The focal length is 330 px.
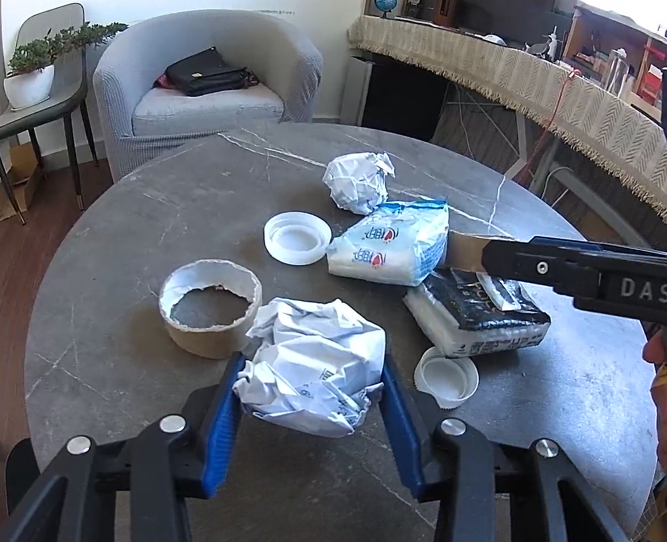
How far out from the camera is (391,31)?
114.8 centimetres

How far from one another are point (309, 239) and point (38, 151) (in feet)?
5.45

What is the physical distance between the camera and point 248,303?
0.17 metres

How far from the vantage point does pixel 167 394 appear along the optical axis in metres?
0.12

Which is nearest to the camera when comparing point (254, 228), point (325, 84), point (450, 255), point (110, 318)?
point (110, 318)

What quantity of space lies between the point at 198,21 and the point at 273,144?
1.22m

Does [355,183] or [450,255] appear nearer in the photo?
[450,255]

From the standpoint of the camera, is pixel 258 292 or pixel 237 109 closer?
pixel 258 292

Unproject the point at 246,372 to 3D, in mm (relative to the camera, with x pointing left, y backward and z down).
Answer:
(27, -100, 32)

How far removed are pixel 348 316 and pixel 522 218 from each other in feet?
0.87

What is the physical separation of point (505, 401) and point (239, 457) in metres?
0.13

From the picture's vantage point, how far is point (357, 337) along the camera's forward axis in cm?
10.9

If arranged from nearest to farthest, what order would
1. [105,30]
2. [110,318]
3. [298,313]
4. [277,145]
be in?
[298,313] < [110,318] < [277,145] < [105,30]

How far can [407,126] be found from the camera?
1.53 metres

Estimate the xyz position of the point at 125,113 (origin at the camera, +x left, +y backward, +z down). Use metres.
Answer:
(0.593, -0.747, -0.462)

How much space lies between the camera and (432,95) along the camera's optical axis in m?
1.45

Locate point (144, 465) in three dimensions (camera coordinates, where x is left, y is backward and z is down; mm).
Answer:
(40, -55, 42)

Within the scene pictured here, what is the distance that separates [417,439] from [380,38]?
1591 mm

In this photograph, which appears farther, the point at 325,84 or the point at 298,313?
the point at 325,84

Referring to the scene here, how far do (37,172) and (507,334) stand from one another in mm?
1761

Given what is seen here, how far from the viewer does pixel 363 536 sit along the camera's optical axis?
0.310 ft

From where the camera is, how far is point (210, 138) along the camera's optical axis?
1.014 ft

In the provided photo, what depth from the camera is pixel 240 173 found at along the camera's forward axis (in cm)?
26.2
